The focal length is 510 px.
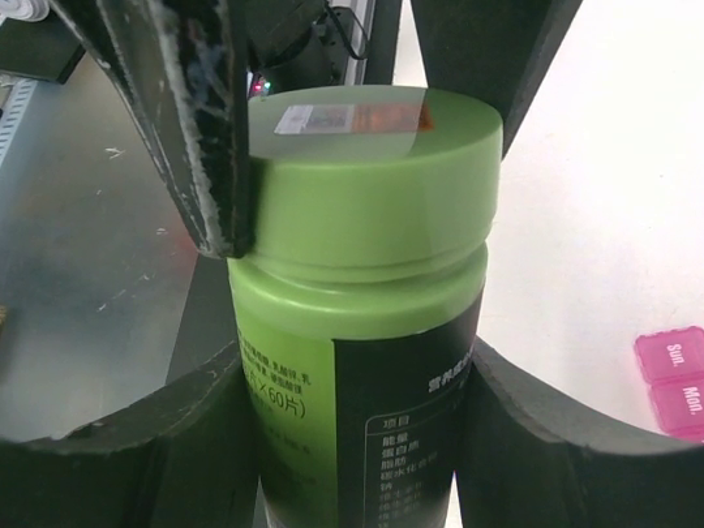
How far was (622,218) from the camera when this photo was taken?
0.35 m

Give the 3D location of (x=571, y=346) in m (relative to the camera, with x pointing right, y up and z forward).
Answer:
(0.145, -0.054, 0.330)

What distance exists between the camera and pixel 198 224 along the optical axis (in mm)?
75

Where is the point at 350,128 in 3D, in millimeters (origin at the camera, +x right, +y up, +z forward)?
(0, 22, 84)

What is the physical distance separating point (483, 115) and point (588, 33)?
0.41 meters

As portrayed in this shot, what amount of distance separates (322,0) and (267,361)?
0.37 m

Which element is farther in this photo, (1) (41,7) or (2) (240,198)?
(1) (41,7)

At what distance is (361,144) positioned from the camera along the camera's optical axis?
0.08 m

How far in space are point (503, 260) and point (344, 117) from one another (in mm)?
304

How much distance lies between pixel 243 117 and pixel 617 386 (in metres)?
0.32

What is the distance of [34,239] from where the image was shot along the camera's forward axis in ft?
1.83

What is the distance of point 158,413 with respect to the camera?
0.271ft

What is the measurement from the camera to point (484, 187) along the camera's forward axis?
0.08m

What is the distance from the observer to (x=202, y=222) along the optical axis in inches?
2.88

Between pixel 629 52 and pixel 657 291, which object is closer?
pixel 657 291

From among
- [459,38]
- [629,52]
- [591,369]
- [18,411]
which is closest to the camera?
[459,38]

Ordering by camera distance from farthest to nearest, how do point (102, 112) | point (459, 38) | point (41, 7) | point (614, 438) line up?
1. point (41, 7)
2. point (102, 112)
3. point (459, 38)
4. point (614, 438)

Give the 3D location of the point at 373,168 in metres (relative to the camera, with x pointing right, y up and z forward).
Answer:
(0.003, 0.013, 0.071)

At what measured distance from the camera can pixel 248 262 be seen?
88 millimetres

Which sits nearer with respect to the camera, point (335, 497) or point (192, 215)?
point (192, 215)

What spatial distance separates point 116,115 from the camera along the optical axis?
59.6cm

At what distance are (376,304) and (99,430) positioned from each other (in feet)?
0.15

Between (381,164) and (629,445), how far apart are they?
0.05 meters
